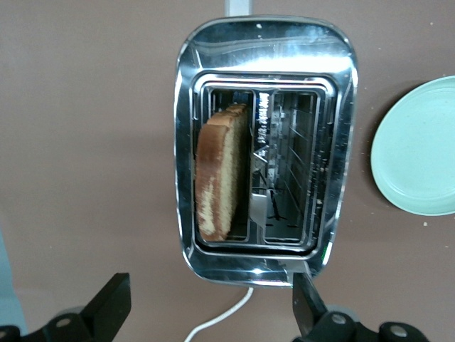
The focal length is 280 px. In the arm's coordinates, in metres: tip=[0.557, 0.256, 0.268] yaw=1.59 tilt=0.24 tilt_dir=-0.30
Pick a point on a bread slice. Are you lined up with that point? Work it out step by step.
Bread slice: pixel (220, 158)
Going straight down, the gripper lands at: (222, 230)
Gap right in the picture ≈ 0.001 m
Gap up in the picture ≈ 0.059 m
Picture right, in the arm's axes = (cos(yaw), sin(yaw)) = (cos(1.59), sin(1.59)) = (-0.019, 1.000)
Picture up, in the arm's axes = (-sin(yaw), cos(yaw)) = (-1.000, -0.019)
Move = gap right × picture right + gap up × picture up = 0.001 × (-0.019, 1.000) + 0.059 × (-1.000, -0.019) = (-0.059, 0.000) m
Target = tip + move = (0.557, 0.256) + (-0.059, 0.000) = (0.498, 0.256) m
Length of the move = √((-0.059)² + 0.000²) = 0.059 m
Lined up (within 0.02 m)? 0.059 ≥ 0.02, so no
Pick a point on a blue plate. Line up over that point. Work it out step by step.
Blue plate: pixel (413, 151)
Going straight down, the gripper lands at: (222, 230)
Gap right in the picture ≈ 0.260 m
Gap up in the picture ≈ 0.012 m
Picture right, in the arm's axes = (cos(yaw), sin(yaw)) = (cos(1.59), sin(1.59)) = (-0.019, 1.000)
Picture up, in the arm's axes = (-sin(yaw), cos(yaw)) = (-1.000, -0.019)
Move = gap right × picture right + gap up × picture up = 0.260 × (-0.019, 1.000) + 0.012 × (-1.000, -0.019) = (-0.017, 0.260) m
Target = tip + move = (0.557, 0.256) + (-0.017, 0.260) = (0.540, 0.516) m
Length of the move = √((-0.017)² + 0.260²) = 0.261 m
Lined up before moving (within 0.02 m)? 0.261 ≥ 0.02, so no
